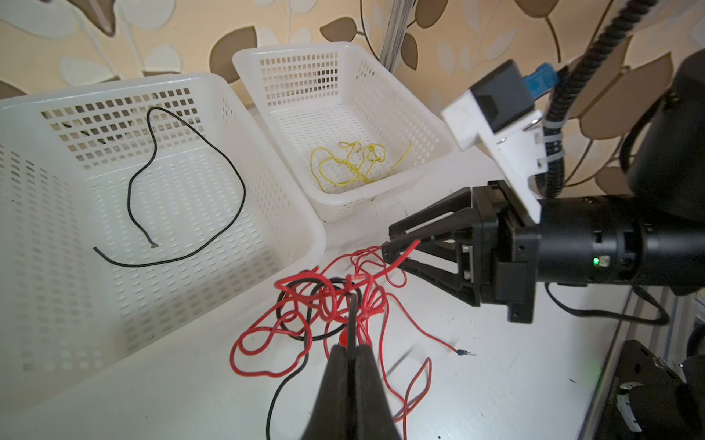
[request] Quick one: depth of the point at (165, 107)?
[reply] The camera sees the point at (165, 107) at a depth of 36.3 centimetres.
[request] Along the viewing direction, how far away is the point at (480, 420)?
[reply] The point at (480, 420) lies at roughly 28.4 centimetres from the camera.
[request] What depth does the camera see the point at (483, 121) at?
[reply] The depth of the point at (483, 121) is 15.2 centimetres.
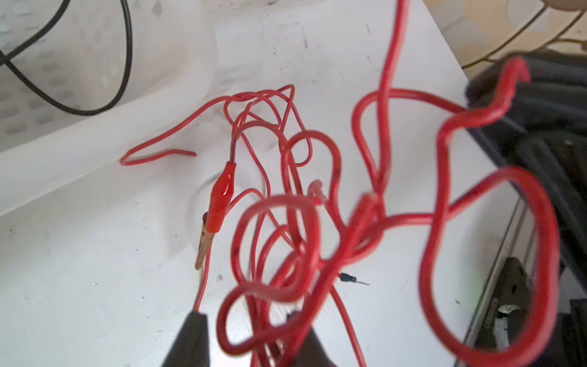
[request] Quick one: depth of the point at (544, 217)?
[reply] The camera sees the point at (544, 217) at a depth of 10.3 centimetres.
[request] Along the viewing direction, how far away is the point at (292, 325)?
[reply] The point at (292, 325) lies at roughly 8.5 centimetres from the camera.
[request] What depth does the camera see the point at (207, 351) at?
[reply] The depth of the point at (207, 351) is 8.8 centimetres.
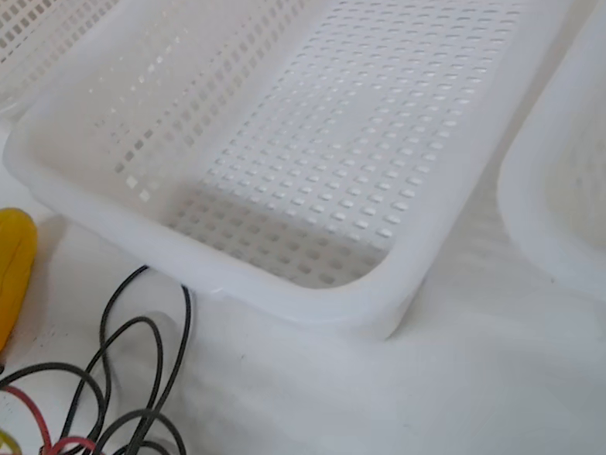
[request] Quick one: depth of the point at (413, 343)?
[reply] The camera sees the point at (413, 343) at a depth of 26.6 centimetres.
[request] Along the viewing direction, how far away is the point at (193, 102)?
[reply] The point at (193, 102) lies at roughly 38.0 centimetres from the camera.
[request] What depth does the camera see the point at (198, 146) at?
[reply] The depth of the point at (198, 146) is 38.6 centimetres.
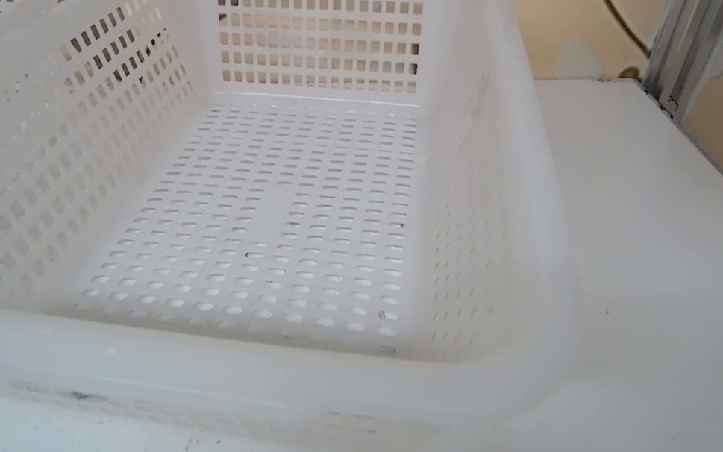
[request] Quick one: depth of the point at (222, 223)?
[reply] The camera sees the point at (222, 223) at a depth of 30.3 centimetres.
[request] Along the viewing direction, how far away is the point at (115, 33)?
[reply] The point at (115, 33) lies at roughly 31.6 centimetres from the camera.
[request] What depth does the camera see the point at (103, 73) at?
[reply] The depth of the point at (103, 73) is 30.4 centimetres.
